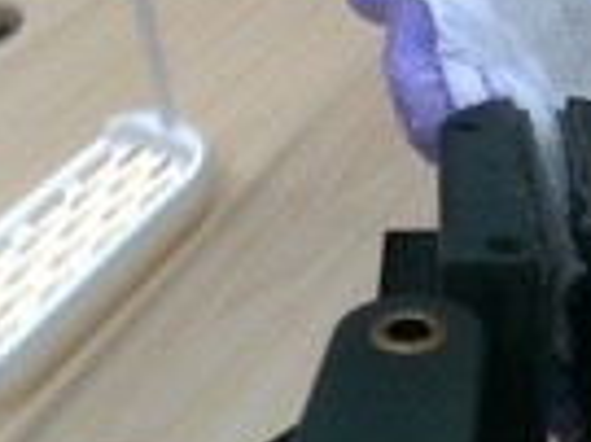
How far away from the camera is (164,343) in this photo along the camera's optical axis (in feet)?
1.360

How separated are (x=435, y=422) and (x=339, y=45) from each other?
50.7cm

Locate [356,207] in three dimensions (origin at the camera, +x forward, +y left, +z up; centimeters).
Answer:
(46.0, -3.1, 0.7)

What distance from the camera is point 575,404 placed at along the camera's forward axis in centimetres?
8.7

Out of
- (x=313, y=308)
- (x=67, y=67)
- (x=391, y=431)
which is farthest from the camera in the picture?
(x=67, y=67)

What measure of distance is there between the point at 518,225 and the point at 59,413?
1.123ft

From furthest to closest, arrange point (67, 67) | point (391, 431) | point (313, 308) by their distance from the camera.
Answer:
point (67, 67) > point (313, 308) > point (391, 431)

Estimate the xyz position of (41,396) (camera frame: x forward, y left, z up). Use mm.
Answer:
(402, 95, -66)

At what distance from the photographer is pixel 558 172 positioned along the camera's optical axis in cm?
10.2

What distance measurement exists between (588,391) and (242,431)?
0.308 metres

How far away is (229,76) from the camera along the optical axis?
0.541 metres

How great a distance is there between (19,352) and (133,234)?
6.6 centimetres

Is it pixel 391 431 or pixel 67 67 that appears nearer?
pixel 391 431

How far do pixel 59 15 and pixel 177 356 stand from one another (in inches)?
10.78

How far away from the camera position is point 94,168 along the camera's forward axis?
18.75 inches

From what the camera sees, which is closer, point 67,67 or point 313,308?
point 313,308

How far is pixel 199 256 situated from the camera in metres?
0.448

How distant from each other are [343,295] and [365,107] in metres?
0.129

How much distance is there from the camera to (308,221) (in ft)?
1.498

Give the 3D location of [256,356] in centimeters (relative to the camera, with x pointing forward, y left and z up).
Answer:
(40.7, 1.4, -5.4)

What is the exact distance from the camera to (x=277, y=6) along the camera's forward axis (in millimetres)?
589

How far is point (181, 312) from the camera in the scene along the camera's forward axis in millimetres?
426
